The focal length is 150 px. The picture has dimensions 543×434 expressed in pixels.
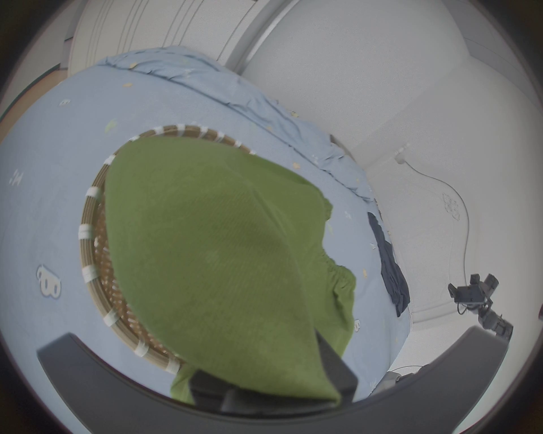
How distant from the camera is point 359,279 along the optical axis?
1.346ft

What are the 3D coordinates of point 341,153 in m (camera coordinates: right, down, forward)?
(0.421, -0.387, 0.791)

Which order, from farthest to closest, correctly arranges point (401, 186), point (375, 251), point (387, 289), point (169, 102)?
point (401, 186) → point (375, 251) → point (387, 289) → point (169, 102)

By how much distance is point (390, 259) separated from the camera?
66.3 centimetres

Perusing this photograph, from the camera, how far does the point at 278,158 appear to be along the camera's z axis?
44.5 centimetres

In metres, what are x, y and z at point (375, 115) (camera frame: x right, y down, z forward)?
(1.171, -1.152, 1.226)

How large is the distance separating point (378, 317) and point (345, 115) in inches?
69.62

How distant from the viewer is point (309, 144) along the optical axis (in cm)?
59.2

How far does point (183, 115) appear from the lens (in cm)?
29.3

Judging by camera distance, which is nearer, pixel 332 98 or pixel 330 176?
pixel 330 176

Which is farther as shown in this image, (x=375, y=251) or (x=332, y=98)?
(x=332, y=98)

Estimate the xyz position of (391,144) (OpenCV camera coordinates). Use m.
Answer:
(1.254, -0.763, 1.166)

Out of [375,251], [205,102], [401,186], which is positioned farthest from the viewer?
[401,186]

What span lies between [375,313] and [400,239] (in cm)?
83.4

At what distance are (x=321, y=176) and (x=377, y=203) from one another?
933 mm

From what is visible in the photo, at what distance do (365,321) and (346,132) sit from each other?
1.82 m

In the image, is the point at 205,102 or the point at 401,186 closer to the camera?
the point at 205,102

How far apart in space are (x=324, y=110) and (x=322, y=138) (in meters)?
0.91

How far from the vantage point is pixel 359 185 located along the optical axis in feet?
2.64

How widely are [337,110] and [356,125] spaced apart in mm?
321

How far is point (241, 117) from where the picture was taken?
45.0 centimetres

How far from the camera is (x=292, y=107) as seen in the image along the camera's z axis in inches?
49.75

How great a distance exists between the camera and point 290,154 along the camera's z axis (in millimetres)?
510
